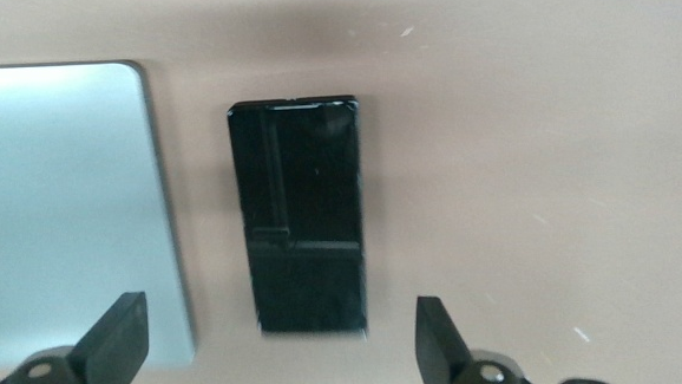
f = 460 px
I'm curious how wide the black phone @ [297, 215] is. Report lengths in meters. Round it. 0.07 m
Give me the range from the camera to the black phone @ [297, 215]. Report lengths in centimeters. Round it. 26 cm
